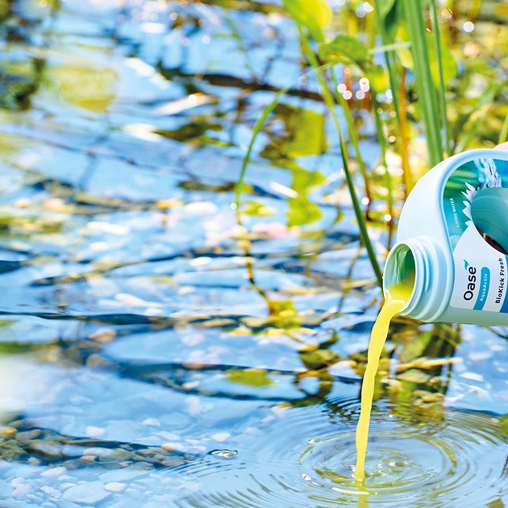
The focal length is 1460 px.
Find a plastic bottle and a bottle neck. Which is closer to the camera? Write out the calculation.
Plastic bottle: pixel (505, 247), depth ≈ 121.4 cm
Bottle neck: pixel (418, 277), depth ≈ 109.7 cm
Depths: 109.7 < 121.4
Closer: bottle neck
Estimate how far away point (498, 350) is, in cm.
154.6
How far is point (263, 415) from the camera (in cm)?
138.3
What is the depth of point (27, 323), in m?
1.539
